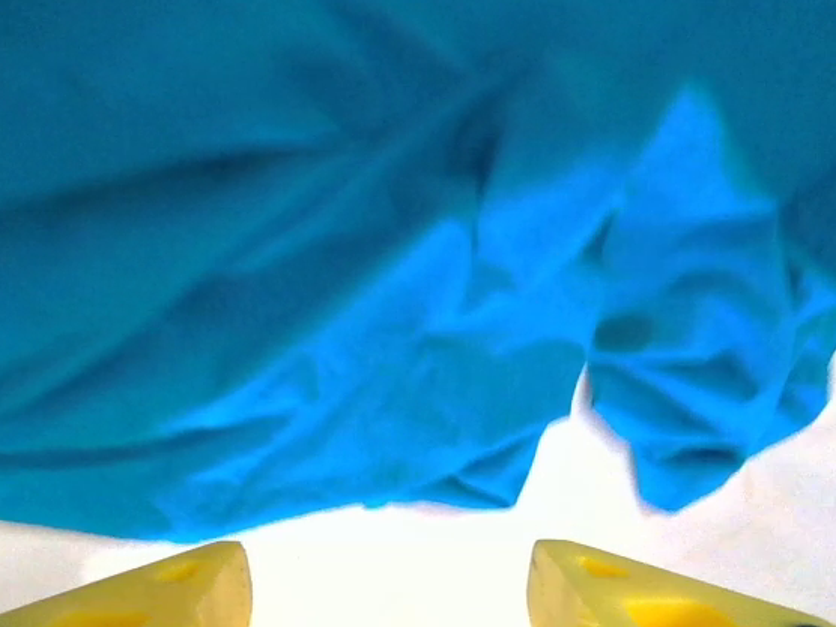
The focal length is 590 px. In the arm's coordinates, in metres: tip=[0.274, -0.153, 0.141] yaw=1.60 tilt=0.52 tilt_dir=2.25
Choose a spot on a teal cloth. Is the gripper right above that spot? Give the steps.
Teal cloth: at (274, 262)
Spot straight below the gripper: (256, 425)
Error right in the image: about 0.002 m
Error up in the image: about 0.050 m
Image right, in the arm's axes = (cos(yaw), sin(yaw)) = (cos(1.60), sin(1.60)) = (-0.029, 1.000)
Image up, in the arm's axes = (-sin(yaw), cos(yaw)) = (-1.000, -0.029)
Move = error right * image right + error up * image up = 0.002 * (-0.029, 1.000) + 0.050 * (-1.000, -0.029) = (-0.050, 0.001) m
New position = tip + move = (0.274, -0.153) + (-0.050, 0.001) = (0.224, -0.152) m
Distance to move = sqrt((-0.050)^2 + 0.001^2) = 0.050 m
Lined up (within 0.02 m)? 0.050 >= 0.02, so no
